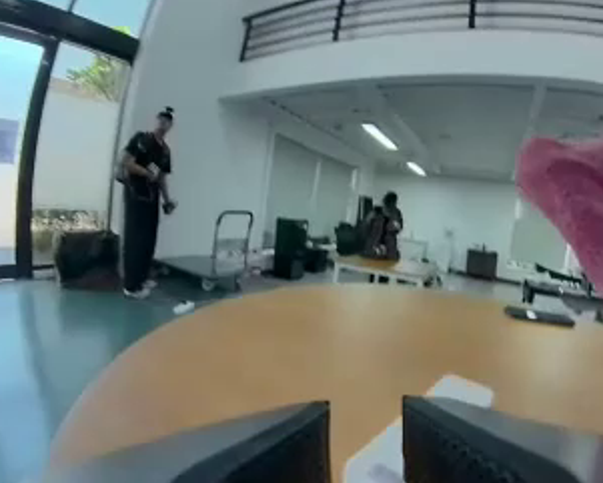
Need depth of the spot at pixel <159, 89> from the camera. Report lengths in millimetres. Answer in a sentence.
From the viewpoint of this photo, the spot at pixel <159, 89> is 3273 millimetres away.
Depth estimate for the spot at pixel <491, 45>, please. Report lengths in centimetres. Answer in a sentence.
In camera coordinates, the spot at pixel <491, 45> has a depth of 220.6 centimetres.
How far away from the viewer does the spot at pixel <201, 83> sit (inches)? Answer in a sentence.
In camera coordinates, the spot at pixel <201, 83> has a depth of 145.1 inches.
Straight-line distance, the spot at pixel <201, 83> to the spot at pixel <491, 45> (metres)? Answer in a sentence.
The spot at pixel <491, 45> lies at a distance from the spot at pixel <201, 83> of about 3.365 metres.
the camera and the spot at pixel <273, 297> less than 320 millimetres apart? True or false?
False.
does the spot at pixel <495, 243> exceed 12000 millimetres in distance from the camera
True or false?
False.
